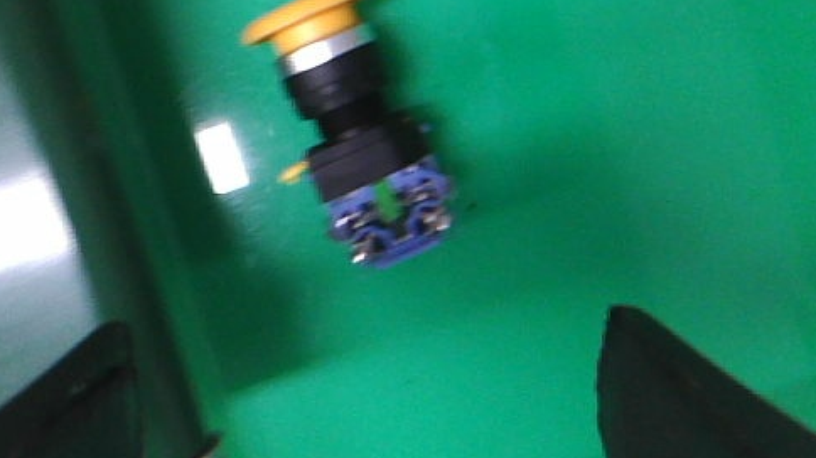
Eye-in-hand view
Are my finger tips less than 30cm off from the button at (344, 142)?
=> yes
